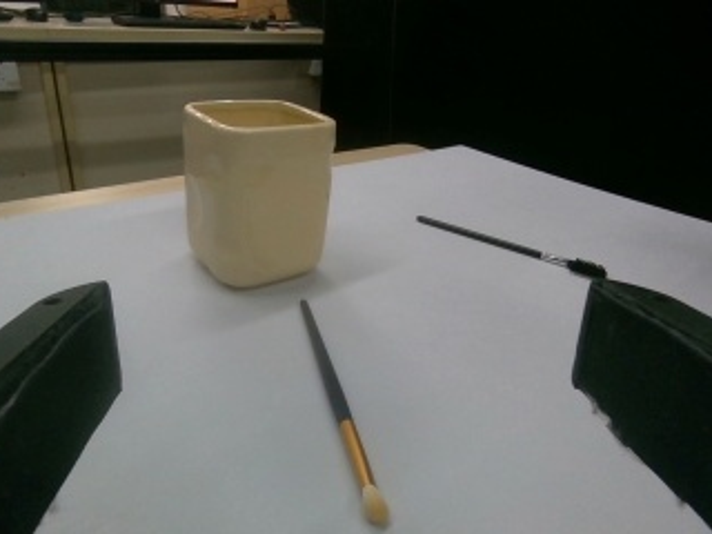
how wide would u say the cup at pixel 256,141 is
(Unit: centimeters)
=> Roughly 9.6 cm.
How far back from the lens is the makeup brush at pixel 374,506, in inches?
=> Roughly 7.4 in.
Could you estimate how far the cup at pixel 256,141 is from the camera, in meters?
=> Roughly 0.276 m.
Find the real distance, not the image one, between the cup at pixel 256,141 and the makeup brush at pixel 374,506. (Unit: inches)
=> Roughly 7.7 in.
